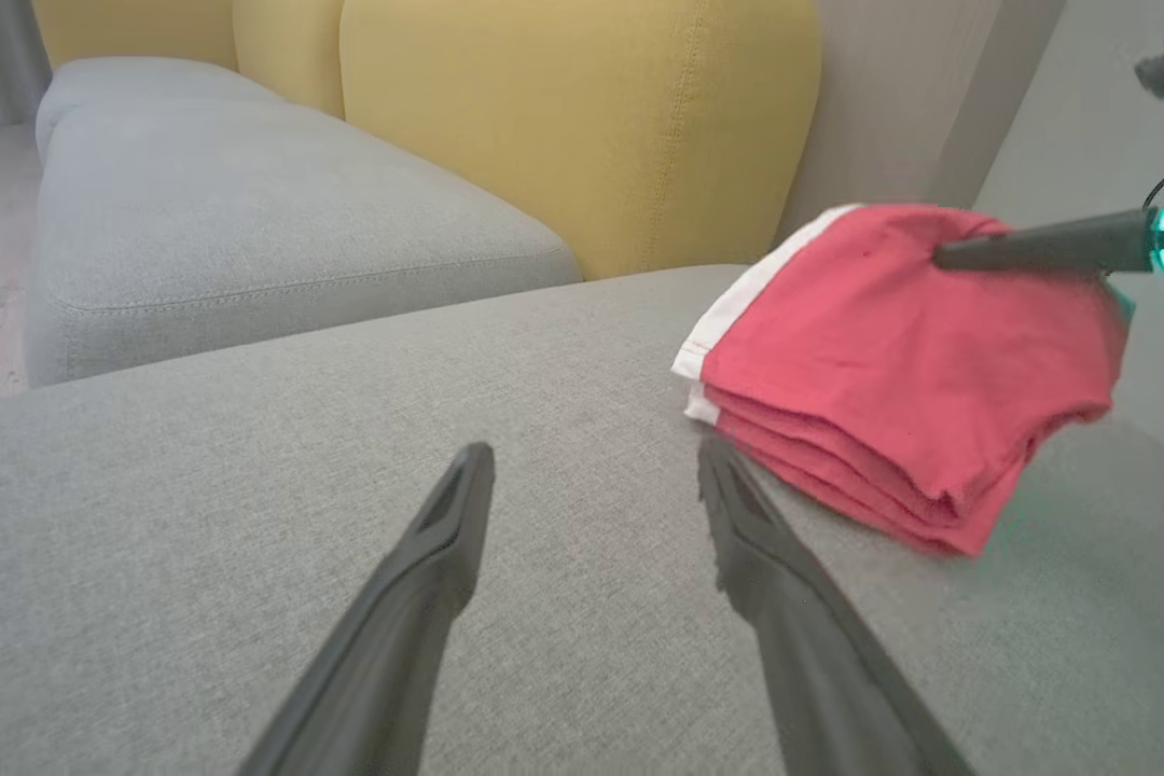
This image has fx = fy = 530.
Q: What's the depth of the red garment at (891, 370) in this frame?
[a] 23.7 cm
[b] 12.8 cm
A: a
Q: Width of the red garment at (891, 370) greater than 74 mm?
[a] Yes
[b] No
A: a
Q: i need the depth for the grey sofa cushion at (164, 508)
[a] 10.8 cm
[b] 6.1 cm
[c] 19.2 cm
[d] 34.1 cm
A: c
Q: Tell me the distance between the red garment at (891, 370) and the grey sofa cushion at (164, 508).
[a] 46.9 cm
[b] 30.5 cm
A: b
